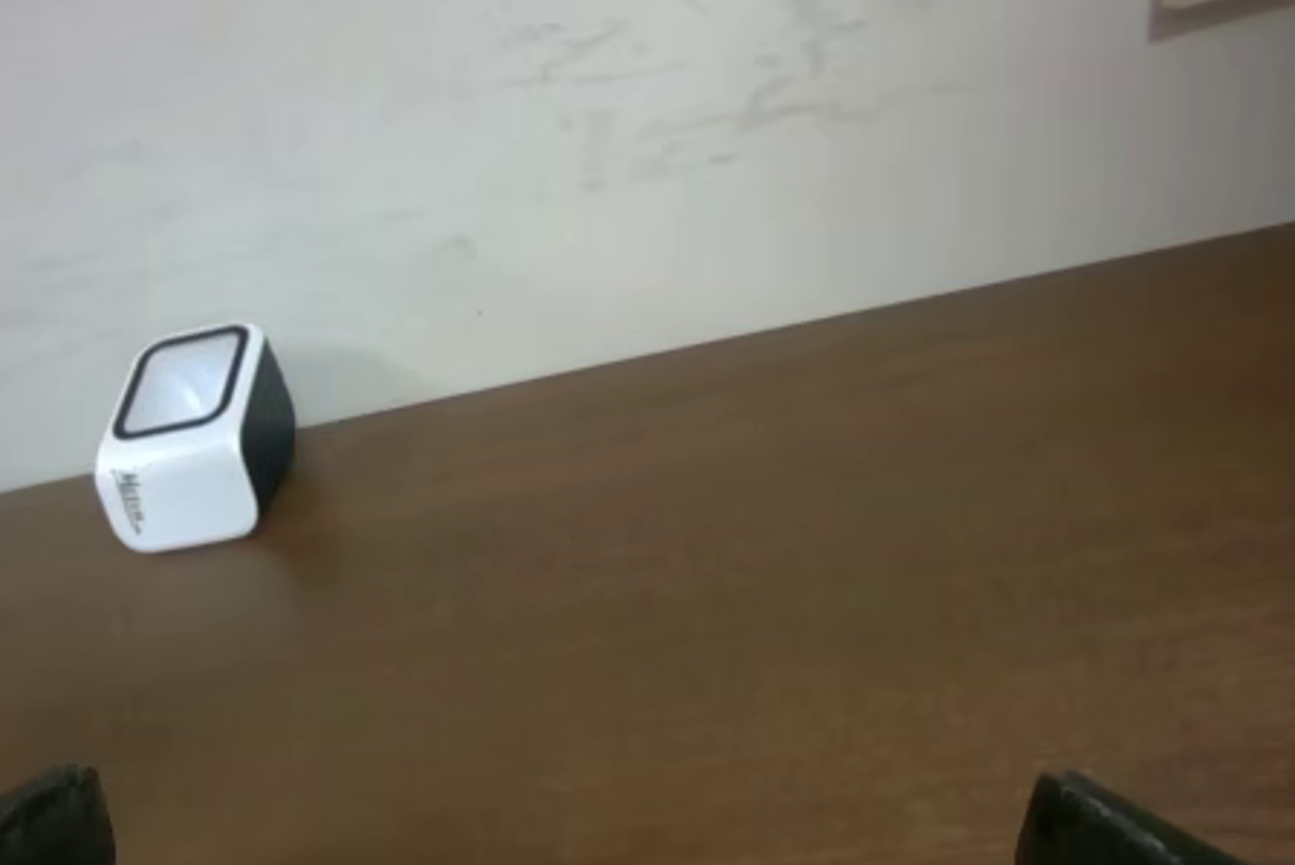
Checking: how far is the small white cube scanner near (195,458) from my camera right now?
roughly 0.510m
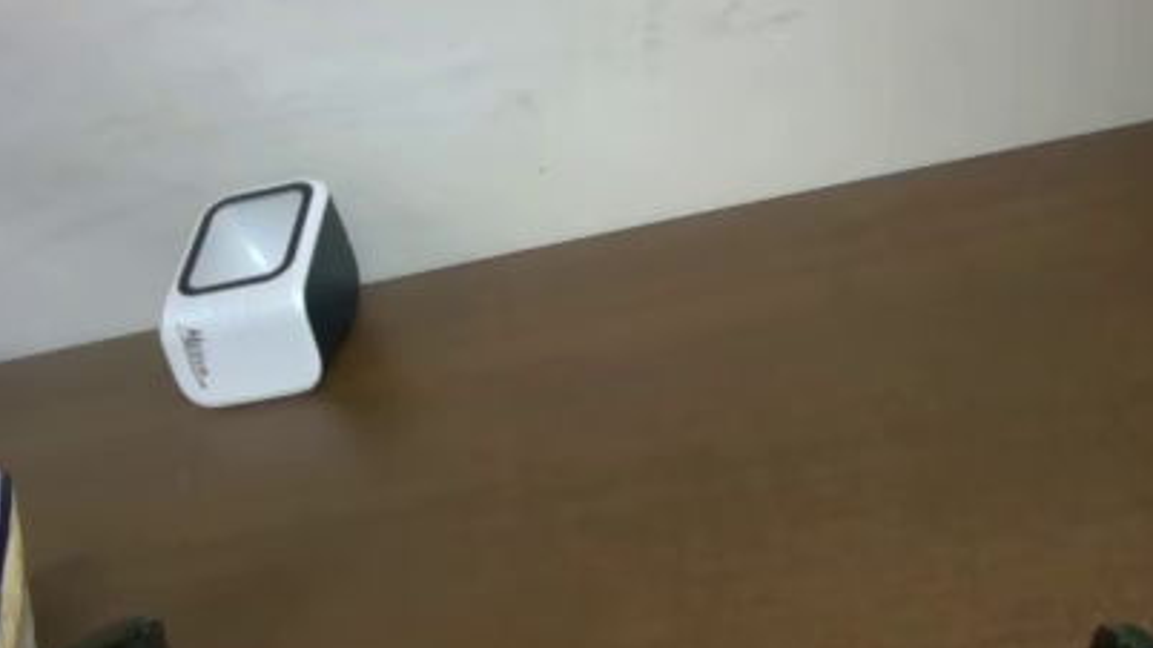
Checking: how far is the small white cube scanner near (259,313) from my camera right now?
roughly 0.511m
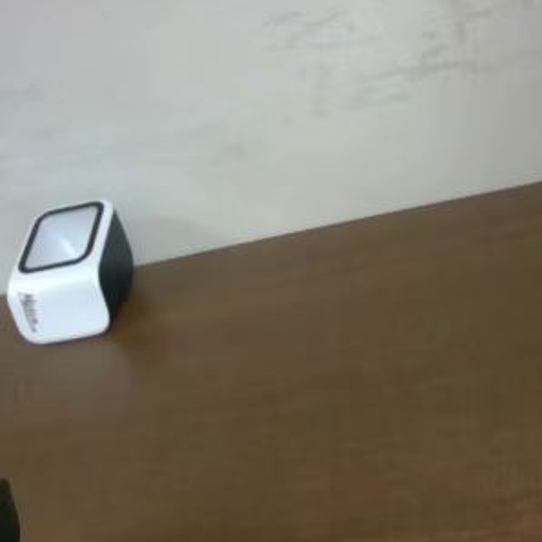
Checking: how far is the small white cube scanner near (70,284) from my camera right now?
roughly 0.510m
